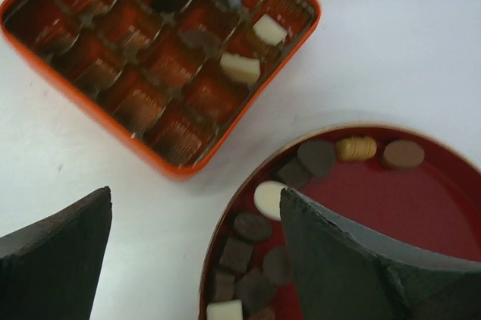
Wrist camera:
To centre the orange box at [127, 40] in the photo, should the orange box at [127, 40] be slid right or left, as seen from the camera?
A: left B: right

B

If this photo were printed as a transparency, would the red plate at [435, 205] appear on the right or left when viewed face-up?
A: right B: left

A

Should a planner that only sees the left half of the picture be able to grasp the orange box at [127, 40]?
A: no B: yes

B

